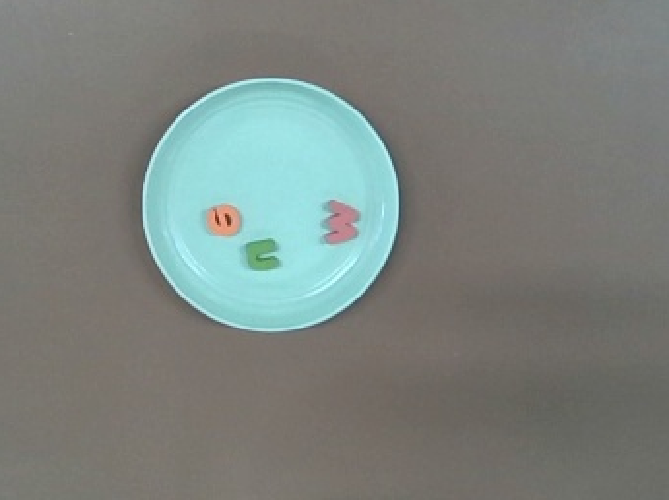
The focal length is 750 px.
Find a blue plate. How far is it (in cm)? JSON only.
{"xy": [270, 192], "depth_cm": 59.9}
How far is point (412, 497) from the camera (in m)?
0.664
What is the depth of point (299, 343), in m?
0.632
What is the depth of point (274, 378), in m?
0.639
